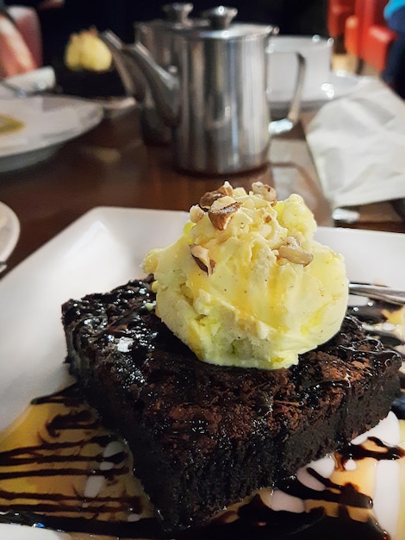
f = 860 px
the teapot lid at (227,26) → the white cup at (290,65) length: 14.1 centimetres.
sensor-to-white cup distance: 77.5 centimetres.
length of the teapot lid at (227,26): 7.0 centimetres.
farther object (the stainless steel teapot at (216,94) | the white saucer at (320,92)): The white saucer.
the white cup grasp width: 7.3 centimetres.
